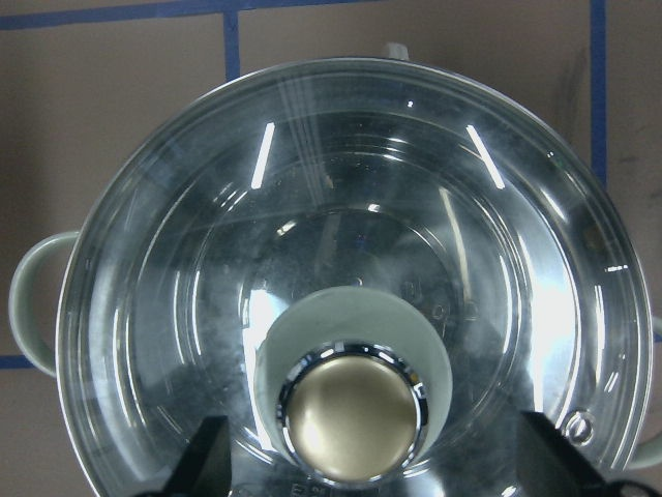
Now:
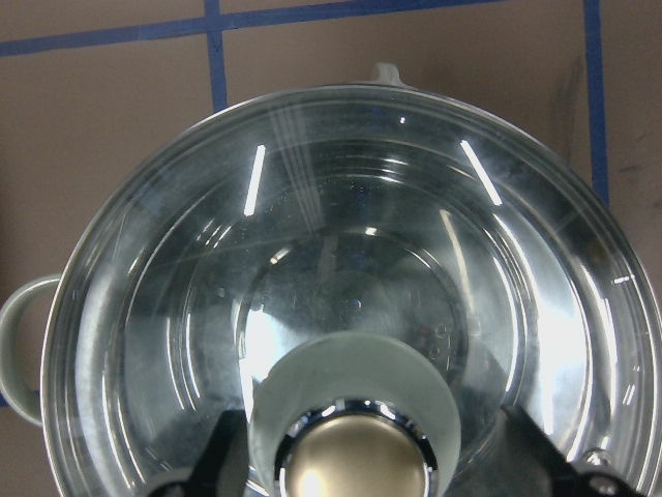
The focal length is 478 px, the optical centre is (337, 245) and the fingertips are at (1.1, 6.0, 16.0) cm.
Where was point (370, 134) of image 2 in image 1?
[378, 106]
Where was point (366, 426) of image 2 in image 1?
[364, 367]
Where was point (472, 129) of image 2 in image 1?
[476, 105]
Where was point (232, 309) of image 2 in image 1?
[237, 279]
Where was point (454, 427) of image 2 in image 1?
[446, 379]
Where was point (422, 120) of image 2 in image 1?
[428, 94]
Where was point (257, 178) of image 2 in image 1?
[265, 151]
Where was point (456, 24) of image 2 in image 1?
[465, 10]
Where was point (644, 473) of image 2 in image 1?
[625, 438]
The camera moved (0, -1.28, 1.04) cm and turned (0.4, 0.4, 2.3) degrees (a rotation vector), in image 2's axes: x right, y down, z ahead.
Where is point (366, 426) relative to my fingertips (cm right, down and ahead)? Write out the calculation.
In image 1: (364, 367)
Lens distortion: small
Without the rotation = (364, 367) rotated by (-0.4, -0.4, -2.3) degrees = (366, 369)
Parallax in y = 369 - 426 = -57 px
Pixels from centre = 369 - 245 = 124 px
Depth = (focal length · move down - pixels from centre · move ahead) / parallax = (478 · (-1.28) - 124 · 1.04) / (-57) = (-611.84 - 128.96) / (-57) = -740.8 / (-57) = 13.0 cm
Right of the camera = (x - centre x) · depth / focal length = (366 - 337) · 13.0 / 478 = 0.8 cm
Down from the camera = (y - centre y) · depth / focal length = (426 - 245) · 13.0 / 478 = 4.9 cm
Offset = (right, down, depth) - fingertips = (0.8, 4.9, 13.0) - (1.1, 6.0, 16.0) = (-0.3, -1.1, -3.0) cm
Between the fingers? maybe
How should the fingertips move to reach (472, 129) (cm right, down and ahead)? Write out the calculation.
In image 1: (476, 105)
Lens distortion: small
Without the rotation = (476, 105) rotated by (-0.4, -0.4, -2.3) degrees = (466, 104)
Parallax in y = 104 - 129 = -25 px
Pixels from centre = 104 - 245 = -141 px
Depth = (focal length · move down - pixels from centre · move ahead) / parallax = (478 · (-1.28) - (-141) · 1.04) / (-25) = (-611.84 - (-146.64)) / (-25) = -465.2 / (-25) = 18.6 cm
Right of the camera = (x - centre x) · depth / focal length = (472 - 337) · 18.6 / 478 = 5.3 cm
Down from the camera = (y - centre y) · depth / focal length = (129 - 245) · 18.6 / 478 = -4.5 cm
Offset = (right, down, depth) - fingertips = (5.3, -4.5, 18.6) - (1.1, 6.0, 16.0) = (4.2, -10.5, 2.6) cm
Between the fingers? no
